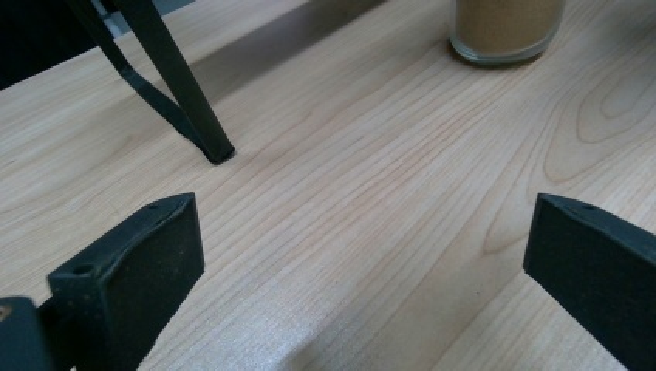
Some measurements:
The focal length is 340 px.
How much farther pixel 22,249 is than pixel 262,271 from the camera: 3 cm.
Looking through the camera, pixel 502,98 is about 15 cm away.
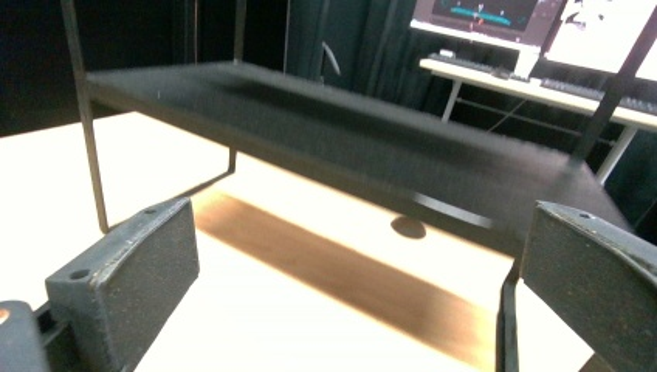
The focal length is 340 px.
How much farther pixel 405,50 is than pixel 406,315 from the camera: 146 cm.
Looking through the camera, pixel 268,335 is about 17 cm away.
